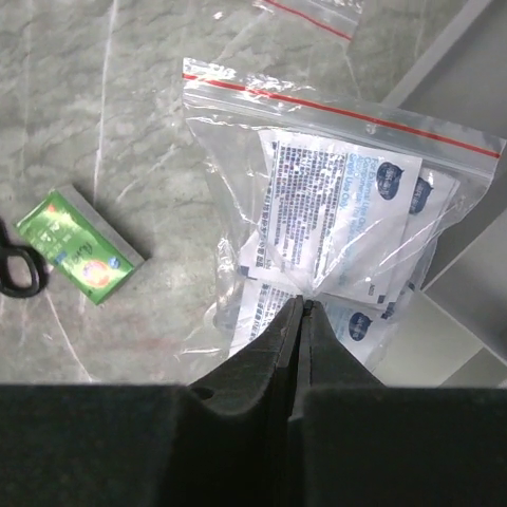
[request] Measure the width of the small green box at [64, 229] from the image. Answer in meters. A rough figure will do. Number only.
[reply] 0.04
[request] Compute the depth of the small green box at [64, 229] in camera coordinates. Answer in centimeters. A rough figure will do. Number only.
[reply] 23
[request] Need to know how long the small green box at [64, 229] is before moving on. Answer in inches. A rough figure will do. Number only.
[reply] 2
